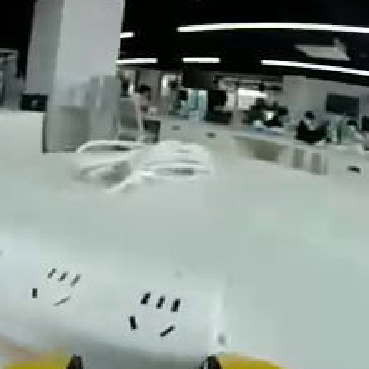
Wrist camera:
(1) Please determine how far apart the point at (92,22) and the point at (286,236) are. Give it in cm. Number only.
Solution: 469.6
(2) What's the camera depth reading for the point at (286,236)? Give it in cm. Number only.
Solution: 35.5
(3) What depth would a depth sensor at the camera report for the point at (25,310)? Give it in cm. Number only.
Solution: 13.3
